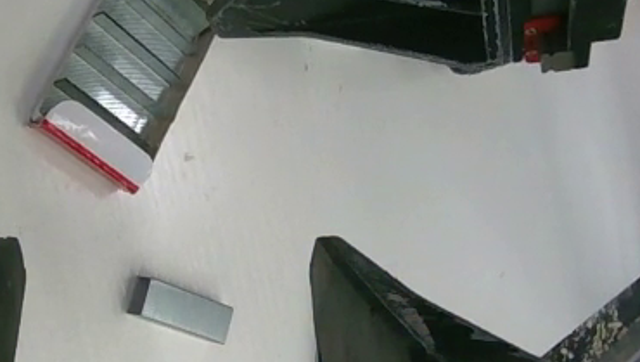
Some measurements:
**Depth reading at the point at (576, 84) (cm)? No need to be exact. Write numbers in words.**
Forty-seven centimetres

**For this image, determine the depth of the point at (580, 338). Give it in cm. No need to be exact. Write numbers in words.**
Forty-six centimetres

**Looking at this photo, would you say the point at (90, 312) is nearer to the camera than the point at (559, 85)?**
Yes

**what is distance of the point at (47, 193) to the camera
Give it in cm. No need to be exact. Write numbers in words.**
Twenty-one centimetres

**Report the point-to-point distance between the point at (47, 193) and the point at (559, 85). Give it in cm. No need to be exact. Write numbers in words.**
Thirty-two centimetres

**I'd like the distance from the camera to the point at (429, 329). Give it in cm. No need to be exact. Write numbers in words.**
Ten centimetres

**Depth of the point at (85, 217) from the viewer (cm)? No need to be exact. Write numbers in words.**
Twenty-two centimetres

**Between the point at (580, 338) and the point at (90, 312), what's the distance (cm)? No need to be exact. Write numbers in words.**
Thirty-two centimetres

